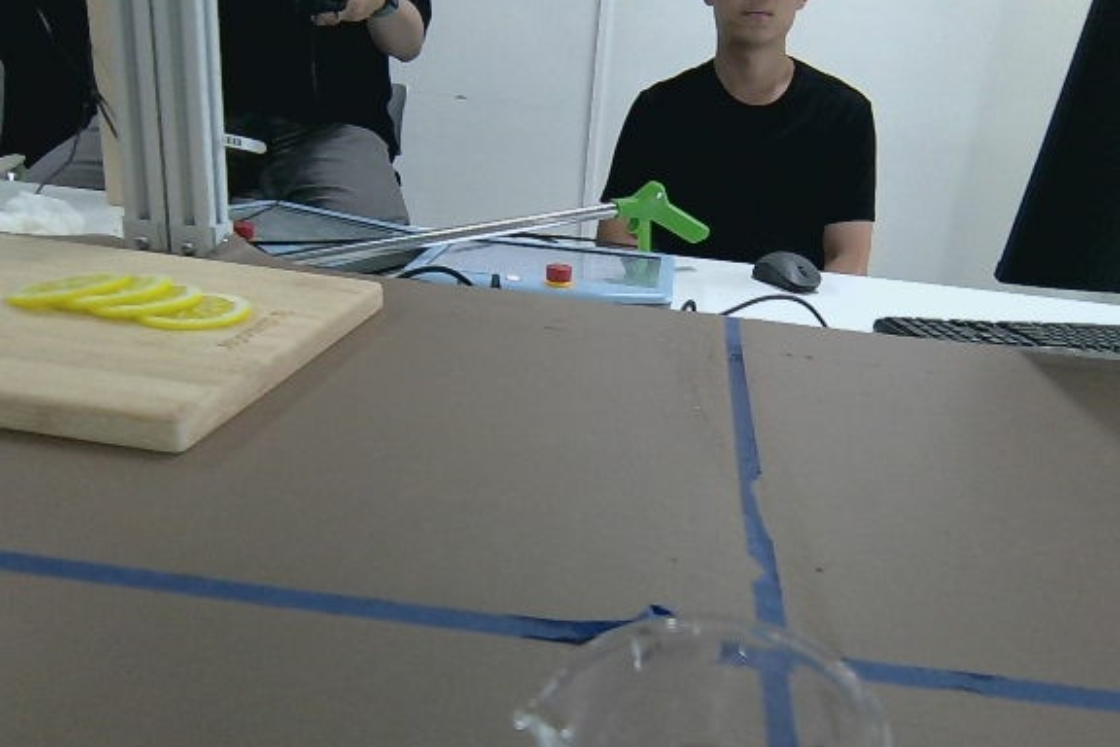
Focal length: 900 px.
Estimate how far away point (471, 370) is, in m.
0.501
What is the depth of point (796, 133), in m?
1.583
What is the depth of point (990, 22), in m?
2.344
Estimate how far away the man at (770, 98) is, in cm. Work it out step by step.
Real size ~ 39.3 cm
Endpoints: (652, 86), (871, 109)
Size in pixels = sqrt((871 - 652)**2 + (109 - 86)**2) = 220 px
Distance = focal length * real size / size in pixels = 900 * 39.3 / 220 = 160.8 cm
